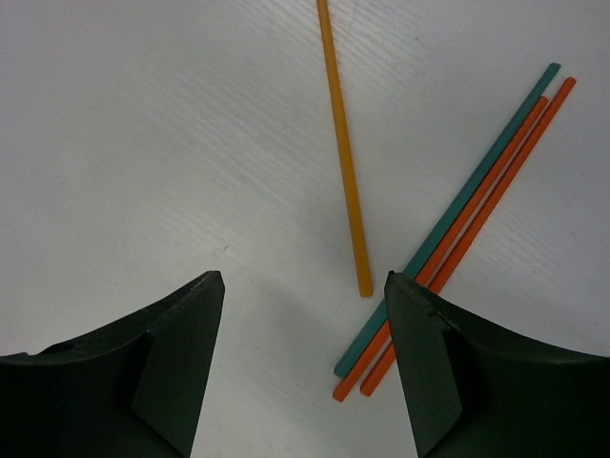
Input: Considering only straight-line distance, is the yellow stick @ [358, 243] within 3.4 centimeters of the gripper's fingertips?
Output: no
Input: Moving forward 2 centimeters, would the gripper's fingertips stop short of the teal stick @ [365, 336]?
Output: no
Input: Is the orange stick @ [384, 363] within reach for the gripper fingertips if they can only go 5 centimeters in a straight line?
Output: no
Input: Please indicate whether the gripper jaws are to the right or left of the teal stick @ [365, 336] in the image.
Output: left
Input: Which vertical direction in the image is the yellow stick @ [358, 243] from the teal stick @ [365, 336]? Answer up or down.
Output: up
